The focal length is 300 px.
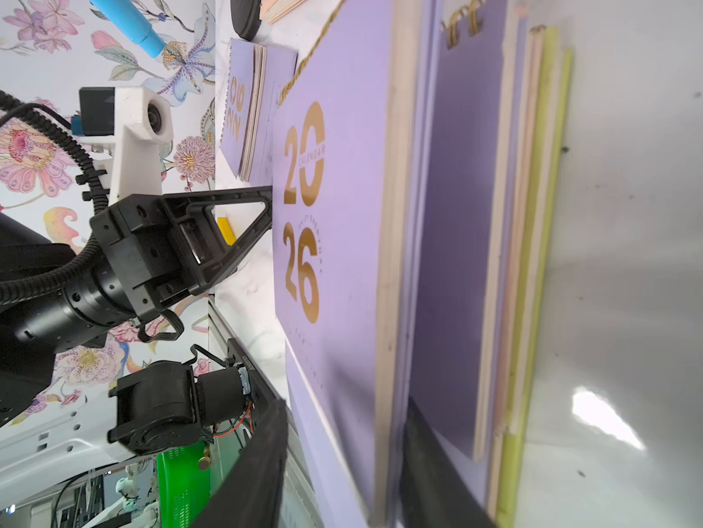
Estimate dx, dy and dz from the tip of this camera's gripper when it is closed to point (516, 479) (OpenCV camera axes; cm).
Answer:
(7.3, 3.7, 3.3)

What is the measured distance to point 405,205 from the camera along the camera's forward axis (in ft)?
0.228

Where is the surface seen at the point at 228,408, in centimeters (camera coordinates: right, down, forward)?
(-16.3, 17.6, 38.6)

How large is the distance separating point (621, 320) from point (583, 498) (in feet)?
0.207

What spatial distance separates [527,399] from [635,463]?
32 mm

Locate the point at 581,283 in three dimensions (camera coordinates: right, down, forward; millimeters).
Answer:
(82, 6, 110)

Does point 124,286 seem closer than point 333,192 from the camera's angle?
No

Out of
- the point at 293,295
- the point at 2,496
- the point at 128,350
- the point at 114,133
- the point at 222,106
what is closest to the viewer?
the point at 293,295

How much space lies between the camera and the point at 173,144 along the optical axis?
0.585 metres

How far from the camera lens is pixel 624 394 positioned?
0.336ft

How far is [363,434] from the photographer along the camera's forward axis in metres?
0.085

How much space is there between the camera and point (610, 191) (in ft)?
0.333

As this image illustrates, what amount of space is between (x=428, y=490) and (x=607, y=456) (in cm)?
8.4

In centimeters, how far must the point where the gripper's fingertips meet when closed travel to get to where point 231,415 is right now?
36.6

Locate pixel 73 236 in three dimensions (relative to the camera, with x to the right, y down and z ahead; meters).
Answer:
(-0.517, -0.048, 0.520)

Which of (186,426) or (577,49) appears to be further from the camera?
(186,426)

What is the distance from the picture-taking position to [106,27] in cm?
49.3

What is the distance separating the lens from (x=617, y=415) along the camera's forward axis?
0.104 meters

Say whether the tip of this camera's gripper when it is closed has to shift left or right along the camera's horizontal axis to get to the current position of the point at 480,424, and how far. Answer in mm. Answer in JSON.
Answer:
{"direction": "right", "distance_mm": 49}

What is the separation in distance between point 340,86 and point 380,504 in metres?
0.113

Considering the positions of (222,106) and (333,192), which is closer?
(333,192)

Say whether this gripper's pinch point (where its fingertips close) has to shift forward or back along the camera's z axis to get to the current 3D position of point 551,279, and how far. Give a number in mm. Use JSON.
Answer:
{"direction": "forward", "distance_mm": 20}

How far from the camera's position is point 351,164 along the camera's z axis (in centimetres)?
8.5

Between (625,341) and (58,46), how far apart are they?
0.783 m

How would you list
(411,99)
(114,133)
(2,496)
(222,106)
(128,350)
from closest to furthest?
1. (411,99)
2. (114,133)
3. (2,496)
4. (222,106)
5. (128,350)

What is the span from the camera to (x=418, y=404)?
12.9cm

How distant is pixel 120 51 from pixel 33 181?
0.264 metres
